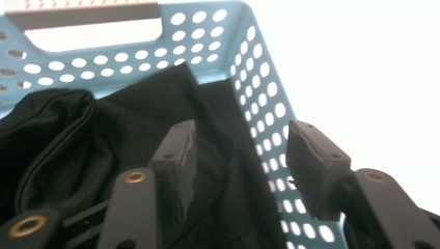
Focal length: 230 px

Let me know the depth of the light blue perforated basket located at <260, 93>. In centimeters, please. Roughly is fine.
around 16 centimeters

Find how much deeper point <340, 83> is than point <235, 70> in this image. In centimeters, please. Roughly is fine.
around 6 centimeters

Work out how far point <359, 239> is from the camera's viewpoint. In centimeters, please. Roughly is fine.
around 6 centimeters

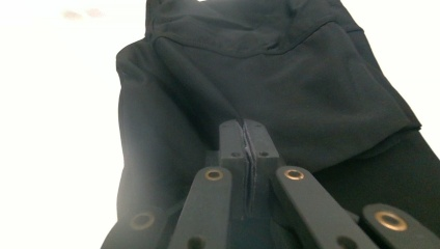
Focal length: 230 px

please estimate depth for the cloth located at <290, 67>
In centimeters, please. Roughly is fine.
around 19 centimeters

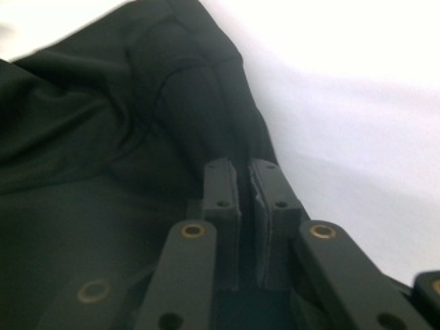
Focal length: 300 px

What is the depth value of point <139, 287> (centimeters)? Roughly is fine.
around 6 centimeters

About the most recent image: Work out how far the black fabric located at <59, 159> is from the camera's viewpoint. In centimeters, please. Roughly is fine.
around 17 centimeters

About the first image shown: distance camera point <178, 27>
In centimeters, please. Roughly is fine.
around 16 centimeters

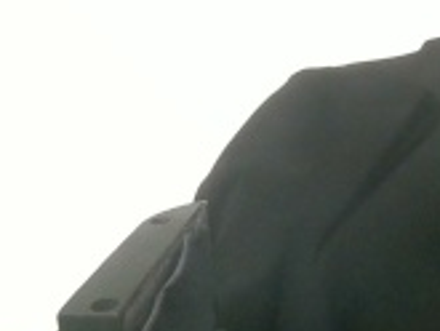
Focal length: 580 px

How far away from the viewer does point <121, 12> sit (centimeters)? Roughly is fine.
around 26 centimeters

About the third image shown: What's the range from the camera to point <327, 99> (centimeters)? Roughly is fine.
around 17 centimeters

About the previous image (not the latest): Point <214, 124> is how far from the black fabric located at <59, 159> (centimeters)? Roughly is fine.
around 10 centimeters

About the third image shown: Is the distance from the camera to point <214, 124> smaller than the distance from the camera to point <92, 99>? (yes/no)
yes

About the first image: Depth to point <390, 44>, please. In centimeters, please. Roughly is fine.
around 29 centimeters

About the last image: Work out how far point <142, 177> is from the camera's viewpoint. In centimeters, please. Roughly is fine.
around 20 centimeters

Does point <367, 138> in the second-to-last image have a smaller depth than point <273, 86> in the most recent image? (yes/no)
yes

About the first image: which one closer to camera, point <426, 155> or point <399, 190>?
point <399, 190>

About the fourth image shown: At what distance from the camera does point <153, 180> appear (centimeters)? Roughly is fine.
around 20 centimeters

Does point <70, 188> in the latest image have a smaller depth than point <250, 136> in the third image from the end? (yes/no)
no

